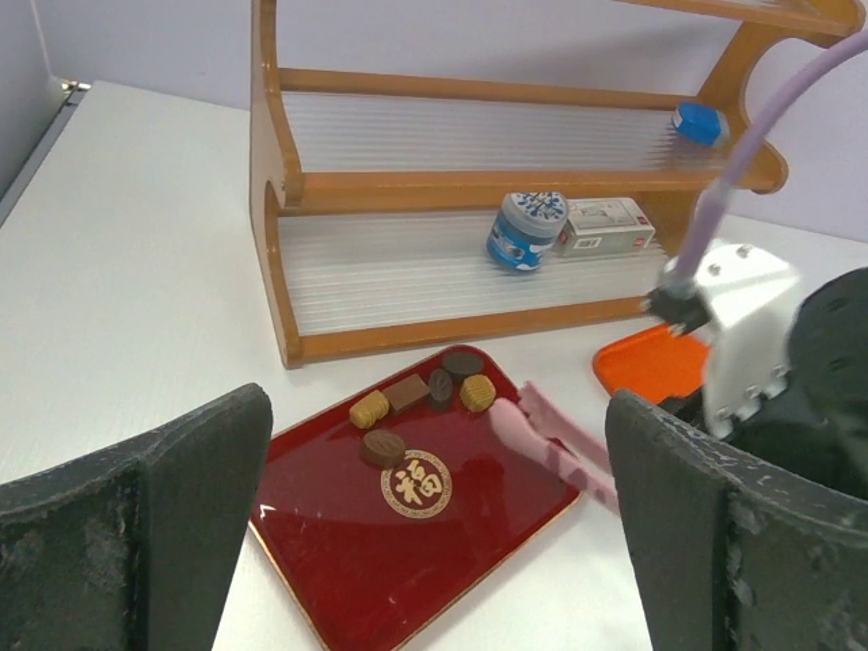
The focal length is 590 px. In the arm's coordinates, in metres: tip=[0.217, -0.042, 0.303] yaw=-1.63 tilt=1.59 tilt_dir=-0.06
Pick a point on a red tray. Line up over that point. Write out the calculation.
Red tray: at (379, 556)
Spot straight below the gripper: (315, 647)
Error right in the image ≈ 0.035 m
Error up in the image ≈ 0.059 m
Image right, in the arm's axes = (cos(yaw), sin(yaw)) = (cos(-1.63), sin(-1.63)) = (-0.059, -0.998)
Image up, in the arm's axes = (-sin(yaw), cos(yaw)) = (0.998, -0.059)
Move = error right · image right + error up · image up = 0.035 · (-0.059, -0.998) + 0.059 · (0.998, -0.059) = (0.057, -0.038) m
Target = tip + move = (0.217, -0.042) + (0.057, -0.038) = (0.274, -0.080) m
Length of the move = √(0.057² + (-0.038)²) = 0.069 m
Already lined up (within 0.02 m)? 0.069 ≥ 0.02, so no
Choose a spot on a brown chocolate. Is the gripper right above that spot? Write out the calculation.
Brown chocolate: at (383, 446)
Spot straight below the gripper: (315, 647)
Error right in the image ≈ 0.028 m
Error up in the image ≈ 0.137 m
Image right, in the arm's axes = (cos(yaw), sin(yaw)) = (cos(-1.63), sin(-1.63)) = (-0.059, -0.998)
Image up, in the arm's axes = (-sin(yaw), cos(yaw)) = (0.998, -0.059)
Move = error right · image right + error up · image up = 0.028 · (-0.059, -0.998) + 0.137 · (0.998, -0.059) = (0.135, -0.036) m
Target = tip + move = (0.217, -0.042) + (0.135, -0.036) = (0.352, -0.078) m
Length of the move = √(0.135² + (-0.036)²) = 0.140 m
Lined up (within 0.02 m)? 0.140 ≥ 0.02, so no
